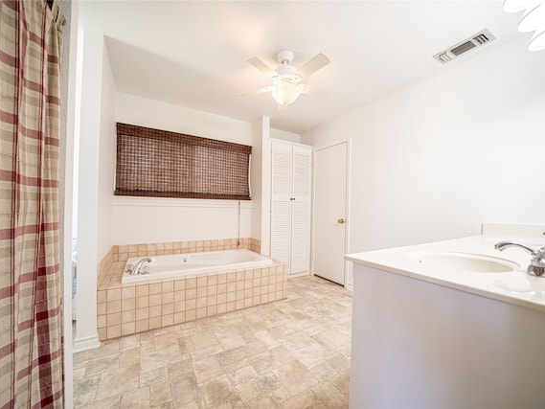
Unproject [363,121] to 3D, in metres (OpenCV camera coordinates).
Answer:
(1.19, -1.10, 2.72)

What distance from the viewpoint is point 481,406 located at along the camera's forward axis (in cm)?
59

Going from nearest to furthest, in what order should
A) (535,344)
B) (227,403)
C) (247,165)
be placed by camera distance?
(535,344), (227,403), (247,165)

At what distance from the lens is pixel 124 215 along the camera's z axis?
2572 millimetres

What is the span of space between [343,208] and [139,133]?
283 centimetres

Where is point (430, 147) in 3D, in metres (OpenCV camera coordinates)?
(1.58, -0.57, 2.07)

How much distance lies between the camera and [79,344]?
1.60 m

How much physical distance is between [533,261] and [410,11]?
1628 millimetres

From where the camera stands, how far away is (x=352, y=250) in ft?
9.21

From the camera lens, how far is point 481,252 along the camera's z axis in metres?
1.12

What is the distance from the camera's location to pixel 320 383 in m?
1.33

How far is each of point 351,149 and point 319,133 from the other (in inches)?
30.6

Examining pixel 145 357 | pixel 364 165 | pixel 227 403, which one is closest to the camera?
pixel 227 403

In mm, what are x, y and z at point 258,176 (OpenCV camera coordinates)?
(-222, -432, 3196)

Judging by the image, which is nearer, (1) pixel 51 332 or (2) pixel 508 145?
(1) pixel 51 332

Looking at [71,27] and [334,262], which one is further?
[334,262]

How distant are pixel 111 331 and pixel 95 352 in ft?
0.56

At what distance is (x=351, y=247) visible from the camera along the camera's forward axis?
284 centimetres

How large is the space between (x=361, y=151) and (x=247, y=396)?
272 cm

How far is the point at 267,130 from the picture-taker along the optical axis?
10.4ft

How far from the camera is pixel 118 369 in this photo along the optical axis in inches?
56.0

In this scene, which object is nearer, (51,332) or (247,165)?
(51,332)

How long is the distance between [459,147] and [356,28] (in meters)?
1.37
